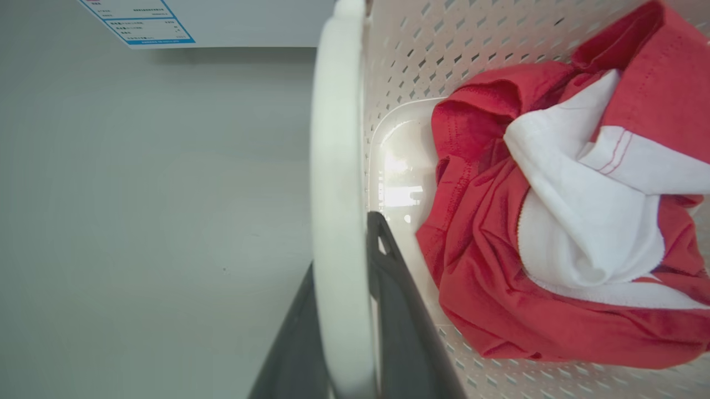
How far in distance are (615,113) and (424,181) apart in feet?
0.366

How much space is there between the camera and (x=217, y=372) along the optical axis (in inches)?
8.19

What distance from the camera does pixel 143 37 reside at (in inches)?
7.97

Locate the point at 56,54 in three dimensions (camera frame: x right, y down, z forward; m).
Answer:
(-0.234, -0.123, 0.196)

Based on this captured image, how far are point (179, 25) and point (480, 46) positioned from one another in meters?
0.217

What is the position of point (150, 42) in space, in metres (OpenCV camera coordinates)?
(-0.162, -0.133, 0.207)

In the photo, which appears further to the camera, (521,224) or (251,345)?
(251,345)

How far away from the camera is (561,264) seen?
0.434ft

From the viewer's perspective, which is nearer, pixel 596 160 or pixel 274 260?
pixel 596 160

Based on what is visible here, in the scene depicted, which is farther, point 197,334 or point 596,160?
point 197,334

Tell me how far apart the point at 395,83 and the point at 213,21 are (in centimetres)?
14.7

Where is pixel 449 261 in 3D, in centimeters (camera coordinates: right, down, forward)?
(6.0, 3.2, 17.3)

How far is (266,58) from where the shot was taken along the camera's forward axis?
21.6 centimetres

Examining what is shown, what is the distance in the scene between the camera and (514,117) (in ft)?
0.526

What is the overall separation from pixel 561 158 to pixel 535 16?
0.266 feet

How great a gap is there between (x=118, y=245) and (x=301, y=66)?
0.201m

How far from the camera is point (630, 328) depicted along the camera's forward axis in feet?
0.472

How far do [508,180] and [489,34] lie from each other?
86 millimetres

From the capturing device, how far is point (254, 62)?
21.5 cm

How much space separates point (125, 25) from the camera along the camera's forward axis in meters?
0.195

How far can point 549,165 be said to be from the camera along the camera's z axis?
14.2 cm
